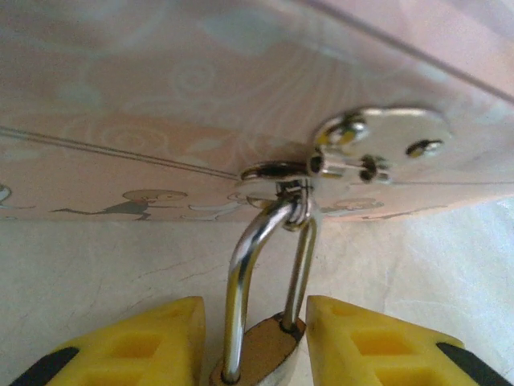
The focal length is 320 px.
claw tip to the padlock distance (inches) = 0.6
